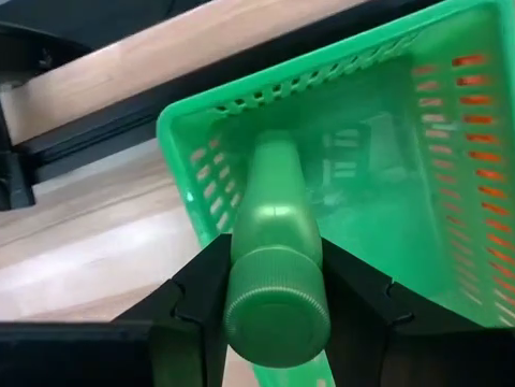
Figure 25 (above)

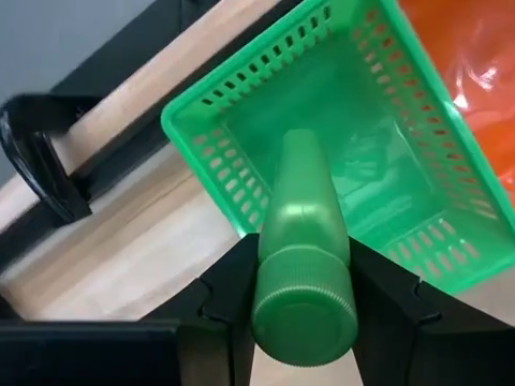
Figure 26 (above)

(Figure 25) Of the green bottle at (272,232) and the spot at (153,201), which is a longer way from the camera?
spot at (153,201)
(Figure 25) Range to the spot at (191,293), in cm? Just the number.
6.9
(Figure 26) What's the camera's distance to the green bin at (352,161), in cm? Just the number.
21.0
